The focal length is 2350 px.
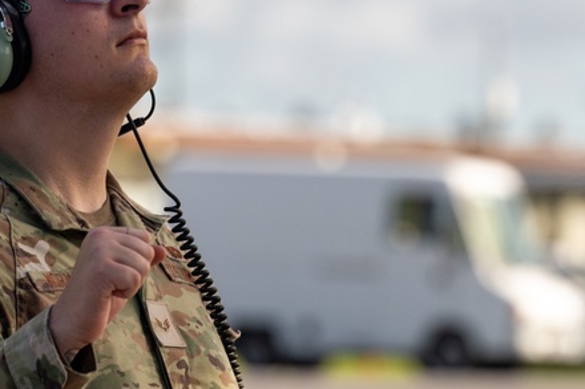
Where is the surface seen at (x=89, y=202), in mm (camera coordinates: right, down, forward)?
(-267, 11, 3095)

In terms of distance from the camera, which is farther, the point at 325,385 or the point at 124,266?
the point at 325,385

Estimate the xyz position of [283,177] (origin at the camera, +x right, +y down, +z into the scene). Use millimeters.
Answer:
(-122, -245, 33228)

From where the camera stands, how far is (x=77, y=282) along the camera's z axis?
2607 millimetres

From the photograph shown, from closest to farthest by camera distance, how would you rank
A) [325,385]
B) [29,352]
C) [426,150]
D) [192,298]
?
[29,352] → [192,298] → [325,385] → [426,150]

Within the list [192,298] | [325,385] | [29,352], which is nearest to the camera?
[29,352]

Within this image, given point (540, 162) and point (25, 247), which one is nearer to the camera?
point (25, 247)

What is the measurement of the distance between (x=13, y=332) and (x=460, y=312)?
96.6 feet

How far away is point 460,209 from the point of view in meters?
32.3

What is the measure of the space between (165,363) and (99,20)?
1.50 ft

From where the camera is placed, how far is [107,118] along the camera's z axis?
305 cm

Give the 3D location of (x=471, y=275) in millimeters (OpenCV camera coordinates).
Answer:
(2442, 1107, 32013)

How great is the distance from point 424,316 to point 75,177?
1159 inches

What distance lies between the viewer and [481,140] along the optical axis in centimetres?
6865

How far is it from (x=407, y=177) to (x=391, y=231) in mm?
793

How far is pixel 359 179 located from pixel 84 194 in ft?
97.9

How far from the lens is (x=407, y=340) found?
1281 inches

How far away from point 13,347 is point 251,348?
31.0 metres

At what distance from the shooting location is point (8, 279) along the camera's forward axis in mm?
2821

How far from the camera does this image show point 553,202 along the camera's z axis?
6078 cm

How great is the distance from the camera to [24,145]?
3.04 meters

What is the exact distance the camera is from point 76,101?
3.04m
